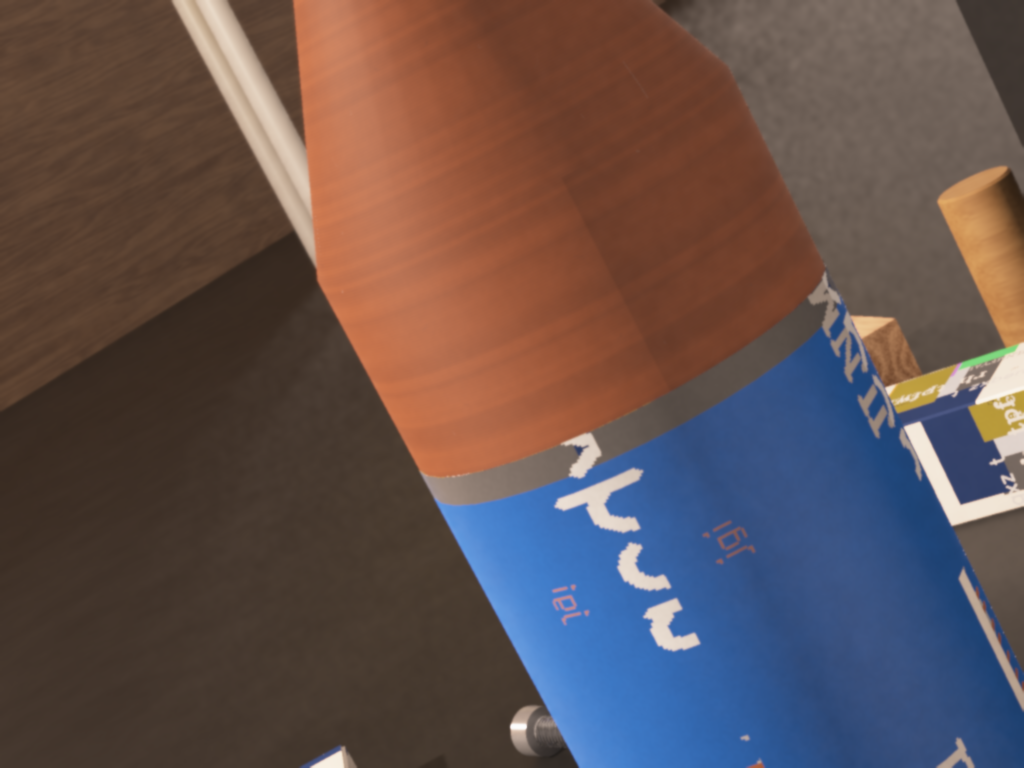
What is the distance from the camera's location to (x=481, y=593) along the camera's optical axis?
0.802 meters

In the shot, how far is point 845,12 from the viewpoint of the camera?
2325mm

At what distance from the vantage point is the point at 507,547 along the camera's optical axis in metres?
0.307

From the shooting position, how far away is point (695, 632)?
29.8 centimetres

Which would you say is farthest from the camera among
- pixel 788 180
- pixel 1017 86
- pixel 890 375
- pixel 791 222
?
pixel 788 180

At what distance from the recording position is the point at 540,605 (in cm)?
30.9

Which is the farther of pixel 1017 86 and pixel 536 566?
pixel 1017 86

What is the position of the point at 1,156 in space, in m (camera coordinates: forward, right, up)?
(3.097, -0.814, 0.363)

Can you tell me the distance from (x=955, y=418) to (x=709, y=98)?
324mm

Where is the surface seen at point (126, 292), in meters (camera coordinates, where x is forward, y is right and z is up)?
(3.219, -0.639, 0.152)

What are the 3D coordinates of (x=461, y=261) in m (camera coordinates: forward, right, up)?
(0.288, -0.007, 0.018)

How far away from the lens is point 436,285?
0.291m

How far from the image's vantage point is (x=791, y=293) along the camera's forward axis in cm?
30.1

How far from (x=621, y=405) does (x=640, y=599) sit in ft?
0.102

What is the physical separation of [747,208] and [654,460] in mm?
42

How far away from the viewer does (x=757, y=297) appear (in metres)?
0.296

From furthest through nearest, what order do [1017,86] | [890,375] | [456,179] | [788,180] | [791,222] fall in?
[788,180] → [890,375] → [1017,86] → [791,222] → [456,179]

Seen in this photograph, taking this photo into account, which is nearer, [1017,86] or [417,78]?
[417,78]

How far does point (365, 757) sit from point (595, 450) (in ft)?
1.361

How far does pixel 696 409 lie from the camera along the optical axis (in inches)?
11.47

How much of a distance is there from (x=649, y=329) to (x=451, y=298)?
0.098 feet

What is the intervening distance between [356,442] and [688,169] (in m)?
0.980
